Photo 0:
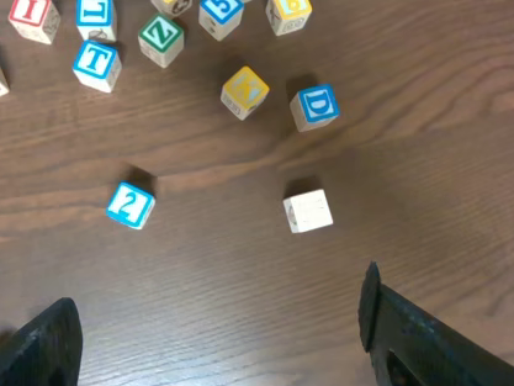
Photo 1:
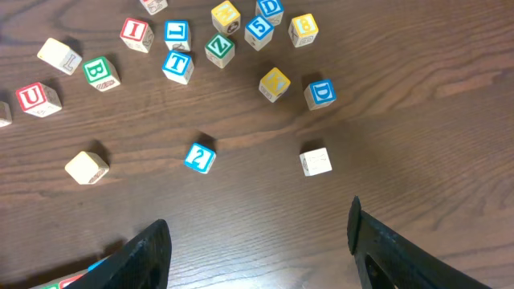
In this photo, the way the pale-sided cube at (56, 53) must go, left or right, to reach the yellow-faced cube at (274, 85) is right.
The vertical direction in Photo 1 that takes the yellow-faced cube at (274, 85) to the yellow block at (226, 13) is up.
